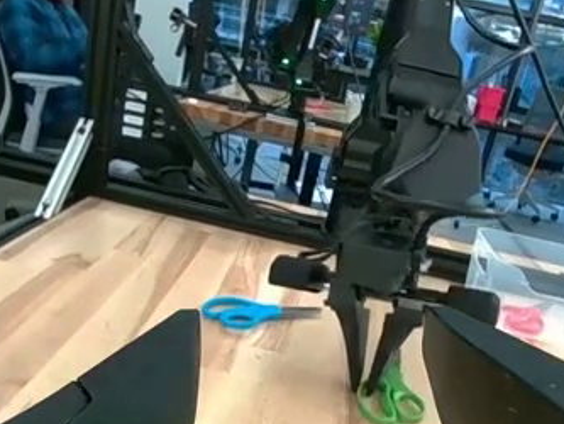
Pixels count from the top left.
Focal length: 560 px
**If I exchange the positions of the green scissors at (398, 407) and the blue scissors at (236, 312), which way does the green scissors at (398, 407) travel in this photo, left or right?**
Left

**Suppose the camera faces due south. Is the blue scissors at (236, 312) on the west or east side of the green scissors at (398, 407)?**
East

